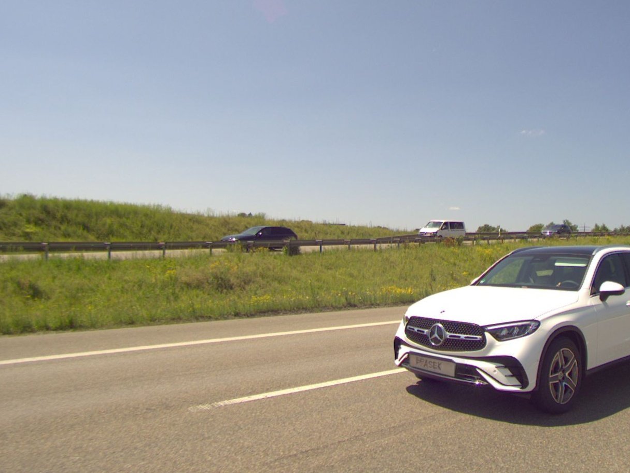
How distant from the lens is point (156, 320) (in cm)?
1236

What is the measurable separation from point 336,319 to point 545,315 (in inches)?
311

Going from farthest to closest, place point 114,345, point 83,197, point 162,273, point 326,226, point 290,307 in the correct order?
point 326,226, point 83,197, point 162,273, point 290,307, point 114,345

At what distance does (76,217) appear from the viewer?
31.8 metres

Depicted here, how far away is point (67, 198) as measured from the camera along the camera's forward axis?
3262cm

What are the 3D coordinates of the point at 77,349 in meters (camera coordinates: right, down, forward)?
(-3.73, 1.73, 8.61)

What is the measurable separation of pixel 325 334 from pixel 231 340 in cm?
186

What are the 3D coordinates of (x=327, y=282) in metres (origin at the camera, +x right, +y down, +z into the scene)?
(0.57, 1.84, 21.34)

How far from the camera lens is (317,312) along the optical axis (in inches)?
541

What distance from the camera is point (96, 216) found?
108 feet

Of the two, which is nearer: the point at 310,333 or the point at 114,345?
the point at 114,345

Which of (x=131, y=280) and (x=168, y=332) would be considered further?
(x=131, y=280)

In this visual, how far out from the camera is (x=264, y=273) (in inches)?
812

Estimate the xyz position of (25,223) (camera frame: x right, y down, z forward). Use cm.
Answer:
(-1554, -65, 2995)

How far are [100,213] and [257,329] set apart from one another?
25384mm

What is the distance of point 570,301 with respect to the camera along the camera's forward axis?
16.3 ft

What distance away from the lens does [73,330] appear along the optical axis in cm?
1099

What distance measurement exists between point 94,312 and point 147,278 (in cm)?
530

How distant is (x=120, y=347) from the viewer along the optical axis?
882 centimetres

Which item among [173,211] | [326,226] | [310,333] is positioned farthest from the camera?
[326,226]

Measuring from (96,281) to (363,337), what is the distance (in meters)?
11.0

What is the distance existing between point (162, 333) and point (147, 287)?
7.31 m
